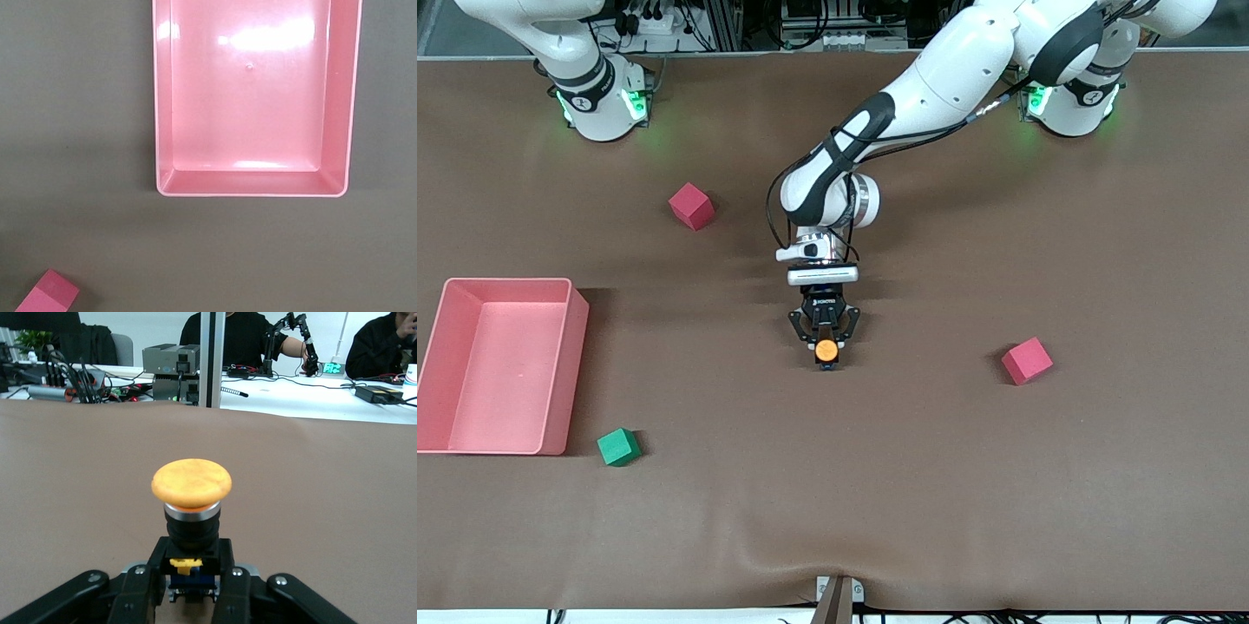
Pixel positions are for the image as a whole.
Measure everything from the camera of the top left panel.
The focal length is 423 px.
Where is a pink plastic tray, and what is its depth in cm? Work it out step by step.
Position in the image: (160, 76)
Edge pixels: (154, 57), (356, 58)
Apparent size = √((356 − 154)² + (58 − 57)²) = 202 px
True size ≈ 24.5 cm
Distance = focal length × true size ÷ apparent size = 423 × 24.5 ÷ 202 = 51.3 cm
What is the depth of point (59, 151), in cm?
62.9
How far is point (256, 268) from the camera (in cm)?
67.2
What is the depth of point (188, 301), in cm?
68.7
